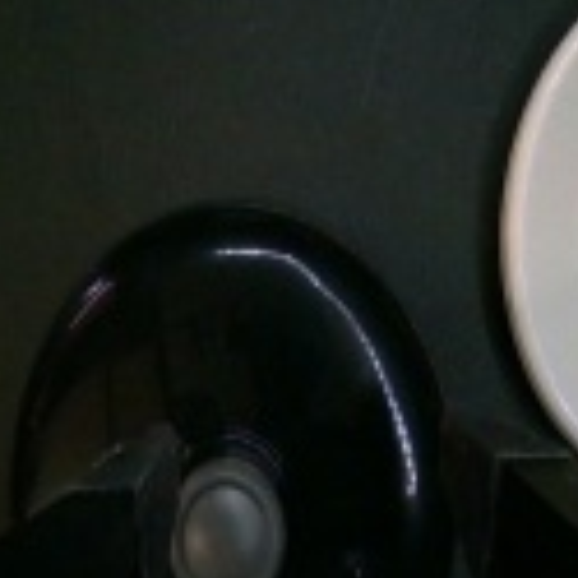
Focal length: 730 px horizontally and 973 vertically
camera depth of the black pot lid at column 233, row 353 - 18 cm
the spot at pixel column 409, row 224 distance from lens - 19 cm
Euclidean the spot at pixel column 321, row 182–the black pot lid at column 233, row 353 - 4 cm
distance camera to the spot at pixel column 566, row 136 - 18 cm
